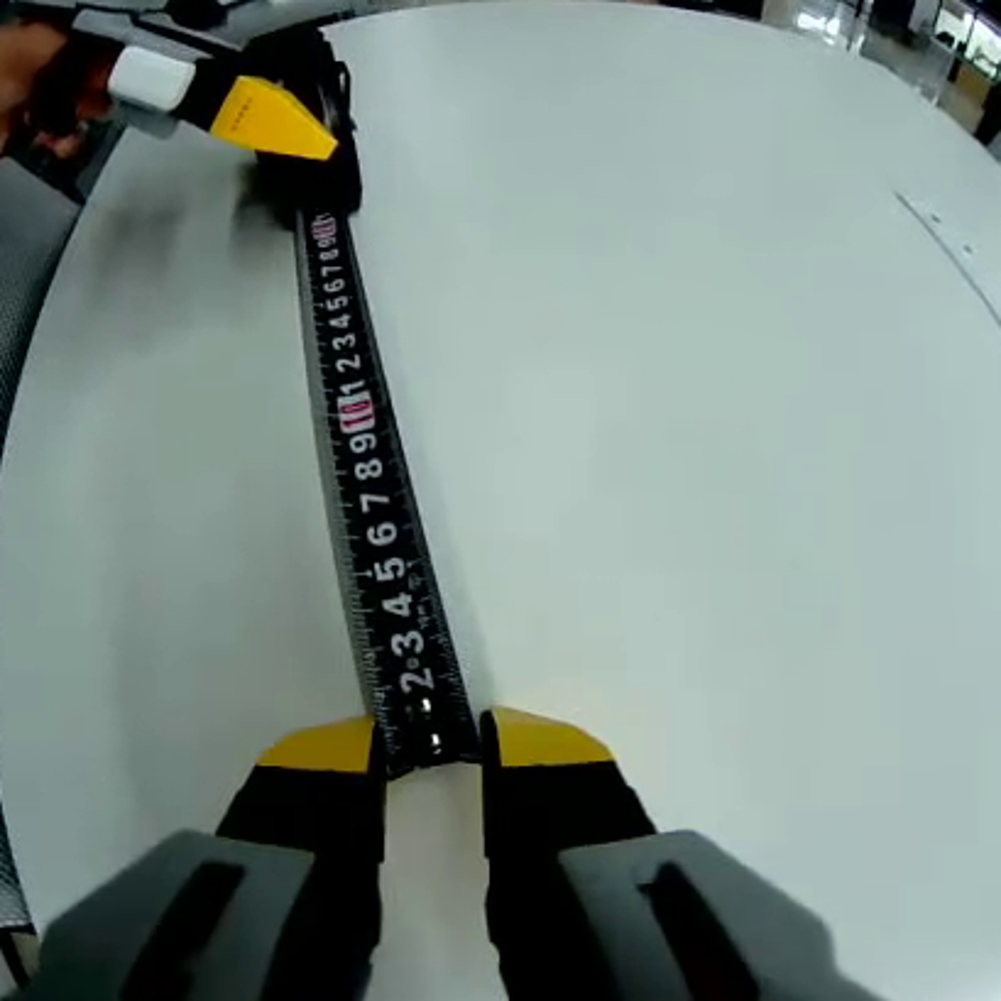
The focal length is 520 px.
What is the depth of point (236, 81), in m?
0.145
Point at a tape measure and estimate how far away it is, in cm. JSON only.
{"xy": [407, 659], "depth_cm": 11.5}
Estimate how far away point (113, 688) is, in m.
0.136
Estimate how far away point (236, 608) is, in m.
0.146
